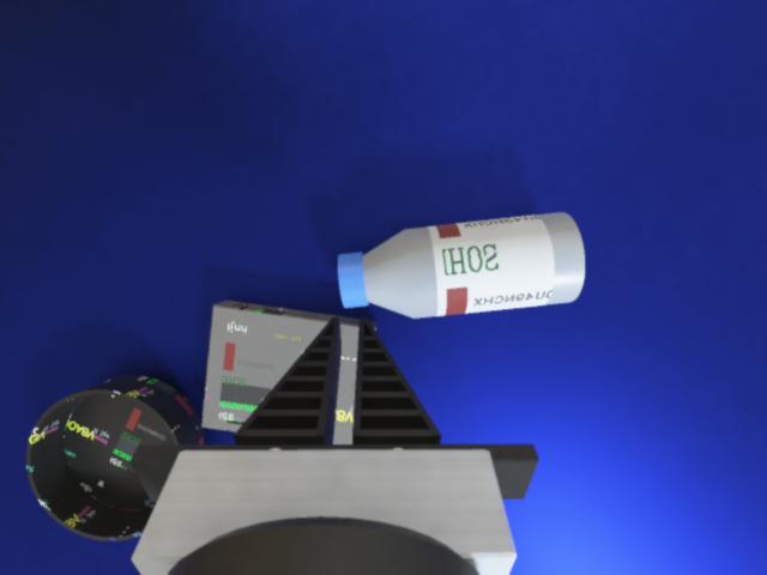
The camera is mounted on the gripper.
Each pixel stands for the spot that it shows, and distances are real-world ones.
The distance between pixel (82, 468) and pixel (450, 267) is 0.265 m.
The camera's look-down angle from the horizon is 84 deg.
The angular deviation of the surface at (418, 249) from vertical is 57 deg.
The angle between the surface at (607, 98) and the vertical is 90 deg.
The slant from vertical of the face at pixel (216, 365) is 90 deg.
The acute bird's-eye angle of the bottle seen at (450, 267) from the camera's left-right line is 6 deg.
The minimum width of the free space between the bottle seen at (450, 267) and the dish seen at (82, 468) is 0.122 m.
